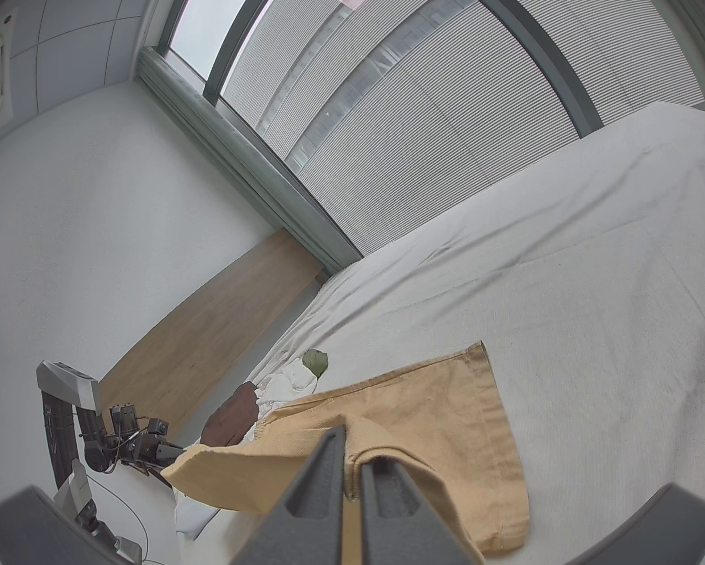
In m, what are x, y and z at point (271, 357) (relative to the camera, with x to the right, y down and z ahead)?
(-0.367, 0.331, 0.972)

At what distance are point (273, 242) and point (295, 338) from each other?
2.453 feet

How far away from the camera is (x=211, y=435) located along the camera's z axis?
0.525 m

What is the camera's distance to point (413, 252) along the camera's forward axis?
0.808m

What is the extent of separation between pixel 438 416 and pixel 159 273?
1331 mm

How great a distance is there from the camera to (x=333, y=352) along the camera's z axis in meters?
0.588

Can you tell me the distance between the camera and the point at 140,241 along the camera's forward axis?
95.1 centimetres

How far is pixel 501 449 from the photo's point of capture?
0.504ft

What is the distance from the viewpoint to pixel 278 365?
2.701 ft

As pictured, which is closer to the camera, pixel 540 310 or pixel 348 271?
pixel 540 310

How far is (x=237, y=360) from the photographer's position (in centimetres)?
99.5

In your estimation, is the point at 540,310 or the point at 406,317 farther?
the point at 406,317

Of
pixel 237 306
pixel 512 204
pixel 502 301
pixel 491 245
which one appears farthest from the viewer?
pixel 237 306

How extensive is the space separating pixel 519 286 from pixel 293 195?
4.166 ft

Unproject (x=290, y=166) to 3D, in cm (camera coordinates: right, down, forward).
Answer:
(-38.6, -73.9, 137.1)

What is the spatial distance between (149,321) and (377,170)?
53.50 inches

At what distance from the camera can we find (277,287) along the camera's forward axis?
4.229 ft

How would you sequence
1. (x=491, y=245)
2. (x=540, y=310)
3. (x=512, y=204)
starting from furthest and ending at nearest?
(x=512, y=204) → (x=491, y=245) → (x=540, y=310)

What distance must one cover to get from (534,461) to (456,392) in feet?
0.395

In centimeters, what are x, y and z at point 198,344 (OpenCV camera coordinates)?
(-71.2, 27.0, 91.6)

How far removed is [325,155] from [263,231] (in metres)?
0.624

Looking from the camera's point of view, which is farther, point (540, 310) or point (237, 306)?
point (237, 306)

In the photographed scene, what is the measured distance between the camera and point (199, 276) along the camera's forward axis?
3.636 ft
